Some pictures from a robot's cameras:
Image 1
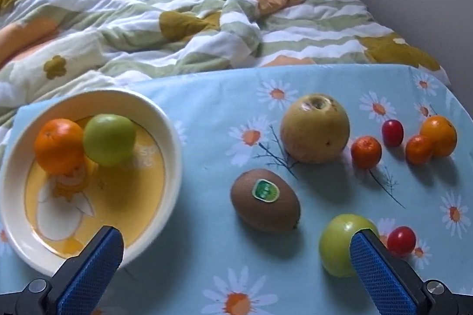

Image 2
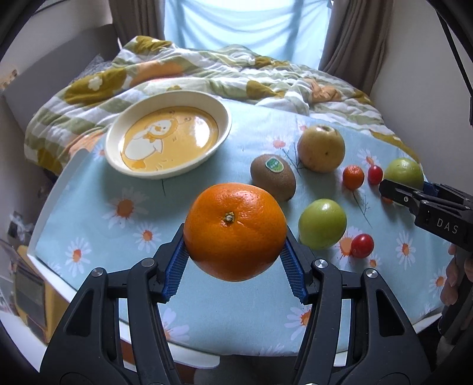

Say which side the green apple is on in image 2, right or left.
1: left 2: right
2: right
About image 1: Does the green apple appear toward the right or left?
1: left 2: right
1: left
